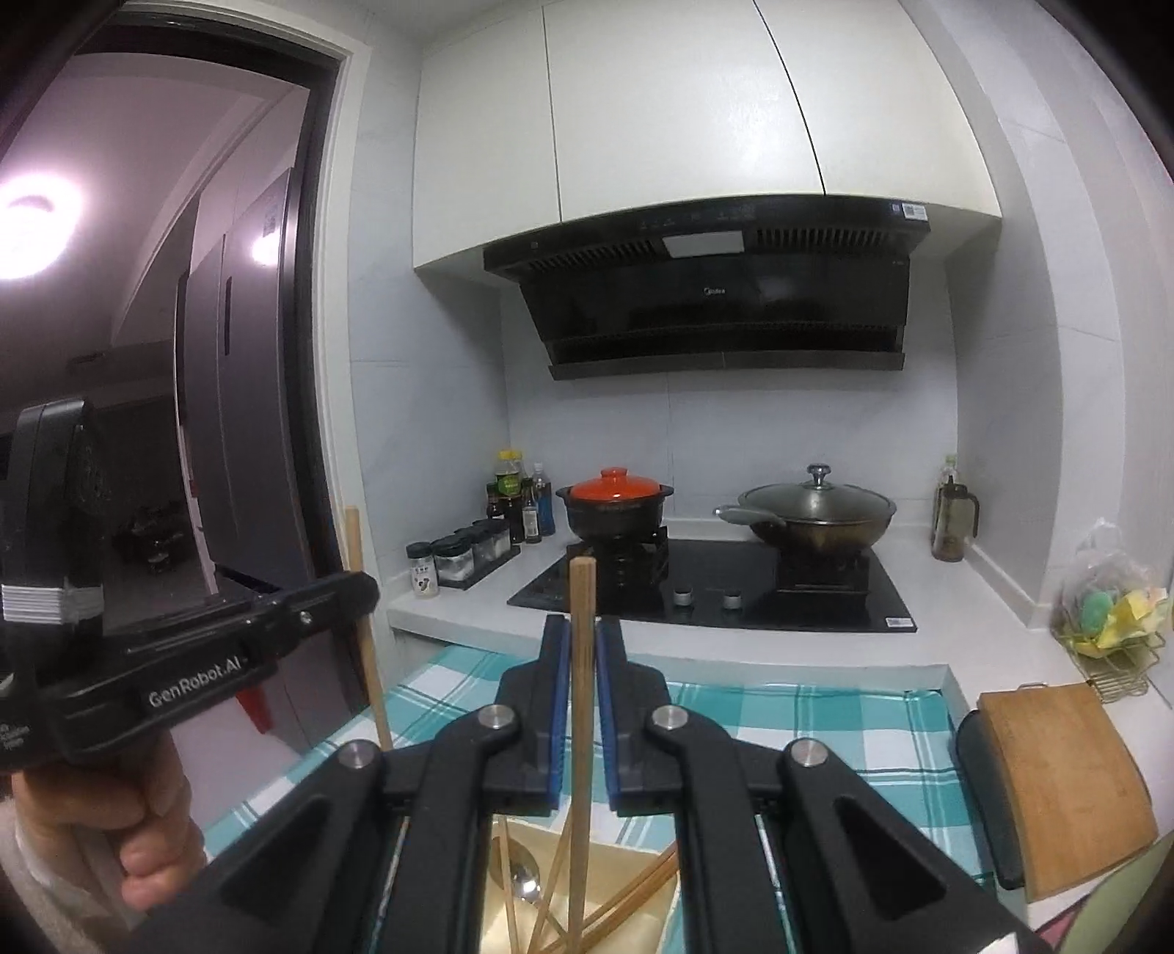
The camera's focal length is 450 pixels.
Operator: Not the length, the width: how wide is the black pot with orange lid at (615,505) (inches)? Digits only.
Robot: 7.7
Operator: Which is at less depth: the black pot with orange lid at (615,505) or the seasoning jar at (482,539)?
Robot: black pot with orange lid
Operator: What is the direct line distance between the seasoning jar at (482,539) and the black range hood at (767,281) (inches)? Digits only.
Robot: 32.9
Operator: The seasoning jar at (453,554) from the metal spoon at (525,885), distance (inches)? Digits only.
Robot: 28.5
